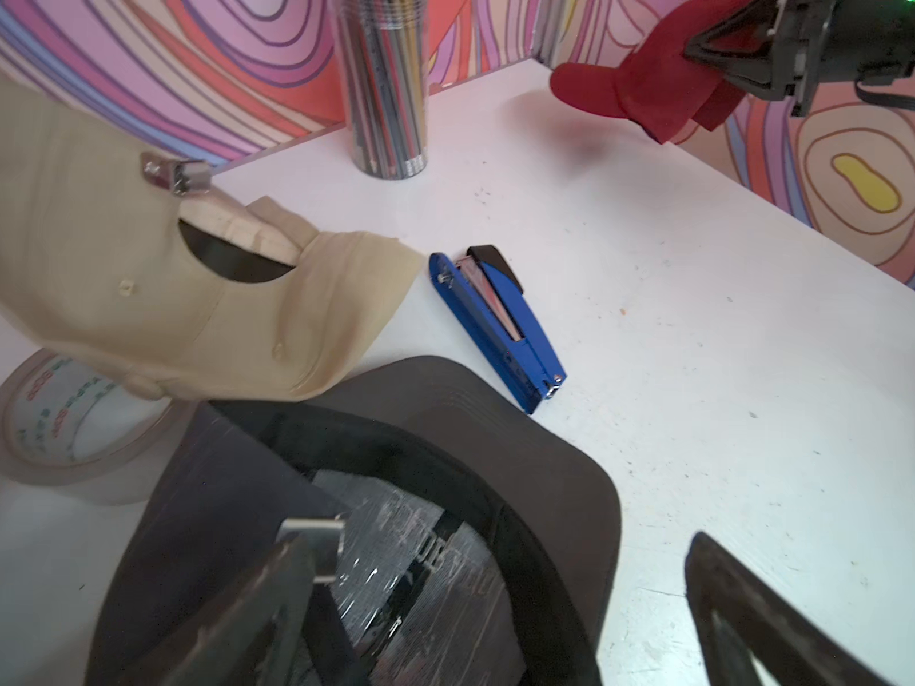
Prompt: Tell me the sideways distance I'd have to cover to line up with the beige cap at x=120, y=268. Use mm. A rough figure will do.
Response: For the beige cap at x=120, y=268: 204 mm left.

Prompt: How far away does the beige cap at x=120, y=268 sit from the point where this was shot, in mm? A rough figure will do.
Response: Somewhere near 210 mm.

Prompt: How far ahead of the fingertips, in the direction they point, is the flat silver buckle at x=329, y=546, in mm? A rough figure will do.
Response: 24 mm ahead.

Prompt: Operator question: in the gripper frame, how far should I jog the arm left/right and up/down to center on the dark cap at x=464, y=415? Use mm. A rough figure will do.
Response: The alignment correction needed for the dark cap at x=464, y=415 in the gripper frame is 20 mm left and 78 mm down.

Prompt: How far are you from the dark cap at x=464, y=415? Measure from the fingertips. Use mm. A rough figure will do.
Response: The dark cap at x=464, y=415 is 174 mm away.

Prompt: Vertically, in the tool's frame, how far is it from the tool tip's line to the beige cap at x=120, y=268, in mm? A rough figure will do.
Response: Should be 25 mm up.

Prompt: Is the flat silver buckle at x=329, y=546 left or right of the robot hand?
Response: It's left for the flat silver buckle at x=329, y=546.

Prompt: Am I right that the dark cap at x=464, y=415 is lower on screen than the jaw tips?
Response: No.

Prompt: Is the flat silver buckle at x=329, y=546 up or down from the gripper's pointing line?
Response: The gripper should go down.

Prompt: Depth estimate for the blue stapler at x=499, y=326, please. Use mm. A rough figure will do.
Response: It's roughly 310 mm from the lens.

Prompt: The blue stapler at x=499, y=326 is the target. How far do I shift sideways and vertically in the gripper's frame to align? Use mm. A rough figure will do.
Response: It's 6 mm right and 44 mm down in the gripper's frame.

